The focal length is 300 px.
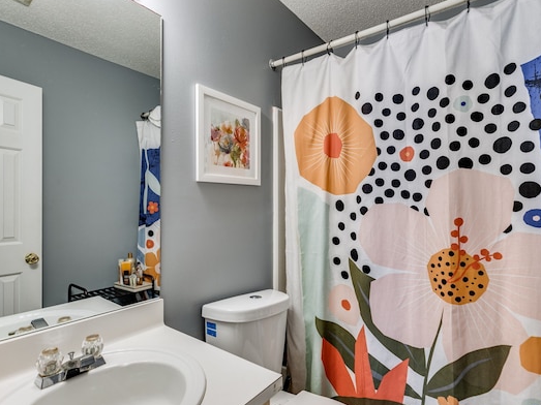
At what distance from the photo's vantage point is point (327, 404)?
4.05 ft

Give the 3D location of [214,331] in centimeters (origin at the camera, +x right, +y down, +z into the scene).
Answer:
(-22, 51, 120)

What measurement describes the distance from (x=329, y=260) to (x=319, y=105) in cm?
77

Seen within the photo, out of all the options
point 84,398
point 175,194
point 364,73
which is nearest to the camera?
point 84,398

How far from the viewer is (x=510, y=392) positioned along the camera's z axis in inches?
43.9

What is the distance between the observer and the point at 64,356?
81 centimetres

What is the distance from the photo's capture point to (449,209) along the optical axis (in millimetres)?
1190

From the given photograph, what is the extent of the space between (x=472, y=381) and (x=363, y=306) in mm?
460

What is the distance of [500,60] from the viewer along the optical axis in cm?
112

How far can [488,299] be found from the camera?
1149mm

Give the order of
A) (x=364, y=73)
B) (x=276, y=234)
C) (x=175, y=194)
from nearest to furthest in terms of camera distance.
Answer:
(x=175, y=194) → (x=364, y=73) → (x=276, y=234)

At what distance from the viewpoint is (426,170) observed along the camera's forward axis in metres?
1.25

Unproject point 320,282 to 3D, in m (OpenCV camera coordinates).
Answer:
(0.24, 0.39, 1.47)

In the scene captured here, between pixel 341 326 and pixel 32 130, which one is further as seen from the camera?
pixel 341 326

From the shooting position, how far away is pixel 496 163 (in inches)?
44.7

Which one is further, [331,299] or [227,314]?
[331,299]

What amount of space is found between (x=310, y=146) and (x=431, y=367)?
109cm

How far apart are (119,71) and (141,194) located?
42 centimetres

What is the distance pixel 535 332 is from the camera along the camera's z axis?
1.08 meters

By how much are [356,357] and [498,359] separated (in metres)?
0.53

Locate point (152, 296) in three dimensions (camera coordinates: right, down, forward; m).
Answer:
(-0.42, 0.33, 1.06)

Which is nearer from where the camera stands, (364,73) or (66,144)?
(66,144)

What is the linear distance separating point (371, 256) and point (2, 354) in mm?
1291
